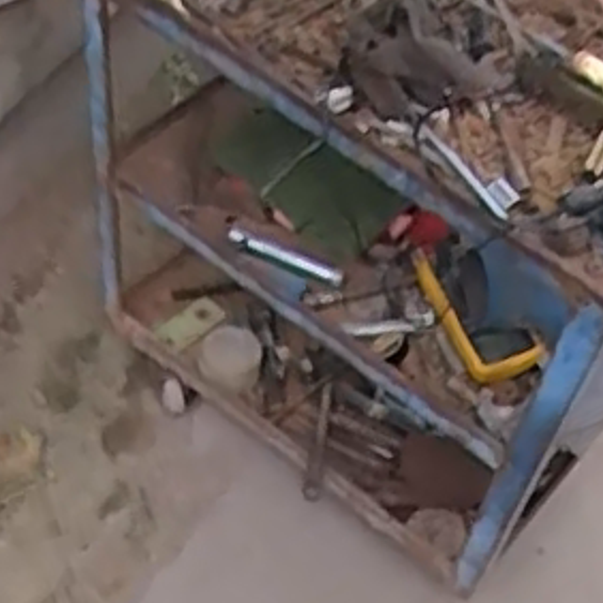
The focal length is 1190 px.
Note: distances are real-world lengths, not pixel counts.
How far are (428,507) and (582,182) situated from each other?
0.598 m

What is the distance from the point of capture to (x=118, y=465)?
5.812 ft

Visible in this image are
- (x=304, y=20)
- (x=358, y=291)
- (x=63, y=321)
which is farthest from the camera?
(x=63, y=321)

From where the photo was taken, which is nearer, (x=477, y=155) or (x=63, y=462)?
(x=477, y=155)

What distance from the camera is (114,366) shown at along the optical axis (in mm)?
1778

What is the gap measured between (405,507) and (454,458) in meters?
0.099

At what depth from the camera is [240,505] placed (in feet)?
5.130

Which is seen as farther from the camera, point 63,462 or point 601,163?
point 63,462

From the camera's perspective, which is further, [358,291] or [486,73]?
[358,291]

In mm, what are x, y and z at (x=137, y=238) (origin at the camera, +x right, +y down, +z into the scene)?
(-250, -97, 1865)

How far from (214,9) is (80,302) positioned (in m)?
0.716

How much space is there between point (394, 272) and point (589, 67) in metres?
0.367

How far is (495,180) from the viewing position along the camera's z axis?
3.651ft

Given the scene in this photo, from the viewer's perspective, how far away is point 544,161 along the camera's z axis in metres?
1.163

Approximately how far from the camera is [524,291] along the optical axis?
1.293 m

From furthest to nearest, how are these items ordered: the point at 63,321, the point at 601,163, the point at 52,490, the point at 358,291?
1. the point at 63,321
2. the point at 52,490
3. the point at 358,291
4. the point at 601,163

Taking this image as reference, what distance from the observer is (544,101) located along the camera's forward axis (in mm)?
1192

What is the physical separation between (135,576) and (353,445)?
33.5cm

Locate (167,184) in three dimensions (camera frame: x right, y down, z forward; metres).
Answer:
(-0.171, -0.150, 1.559)

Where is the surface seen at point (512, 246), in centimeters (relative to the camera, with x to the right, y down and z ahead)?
(18.9, -4.9, 105.7)

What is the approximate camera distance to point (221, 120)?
156.6 cm

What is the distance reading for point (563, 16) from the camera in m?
1.271

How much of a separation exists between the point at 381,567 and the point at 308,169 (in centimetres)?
52.8
